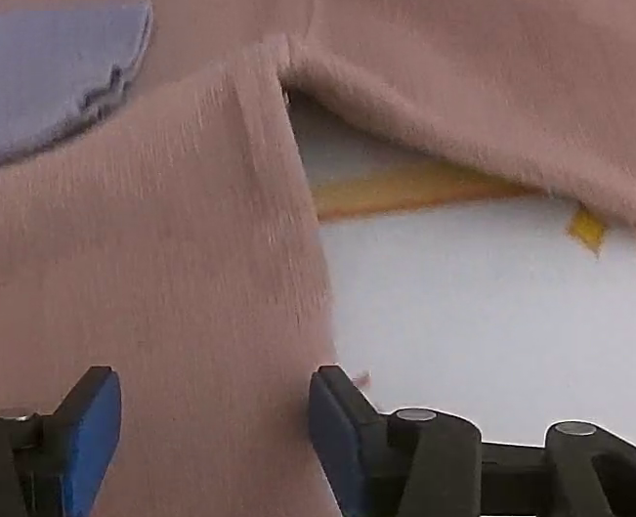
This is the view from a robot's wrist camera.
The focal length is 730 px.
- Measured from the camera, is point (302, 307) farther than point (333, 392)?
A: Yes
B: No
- A
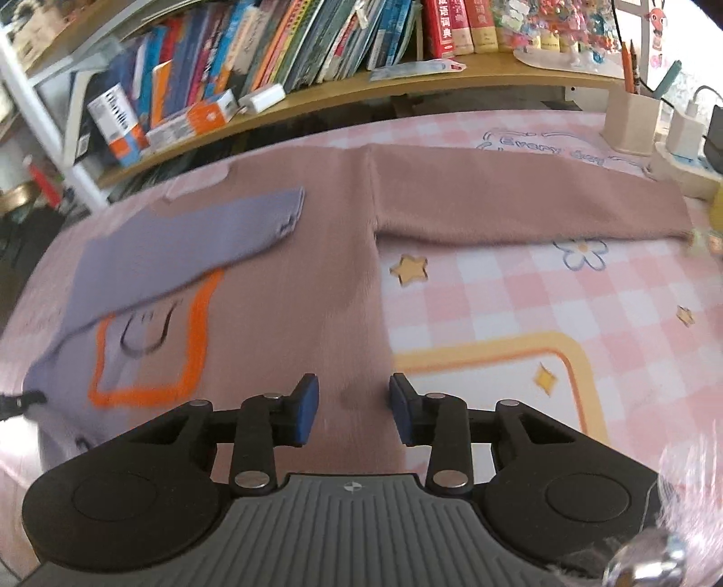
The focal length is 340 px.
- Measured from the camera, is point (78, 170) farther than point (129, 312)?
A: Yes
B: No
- A
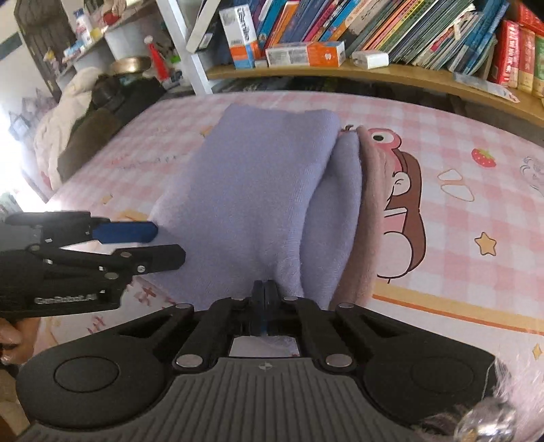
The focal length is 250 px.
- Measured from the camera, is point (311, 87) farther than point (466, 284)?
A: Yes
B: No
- A
